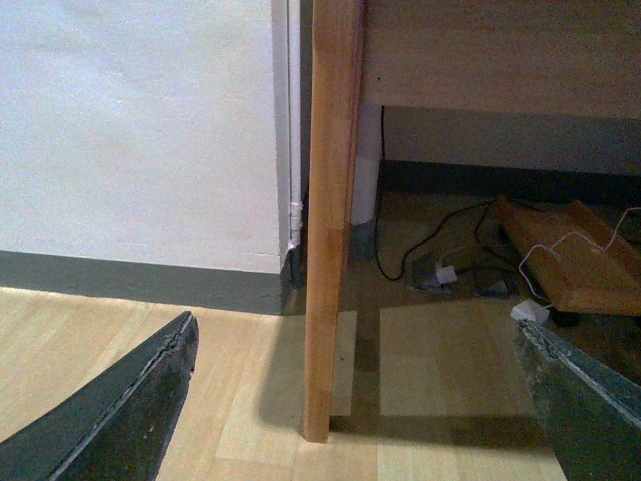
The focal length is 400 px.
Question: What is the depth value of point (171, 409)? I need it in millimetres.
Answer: 88 millimetres

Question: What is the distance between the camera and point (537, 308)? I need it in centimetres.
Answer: 93.2 centimetres

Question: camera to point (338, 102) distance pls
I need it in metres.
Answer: 0.354 metres

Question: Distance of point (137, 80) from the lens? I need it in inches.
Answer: 25.6 inches

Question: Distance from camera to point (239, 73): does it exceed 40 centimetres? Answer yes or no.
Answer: yes

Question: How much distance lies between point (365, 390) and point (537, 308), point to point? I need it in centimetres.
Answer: 48.6 centimetres

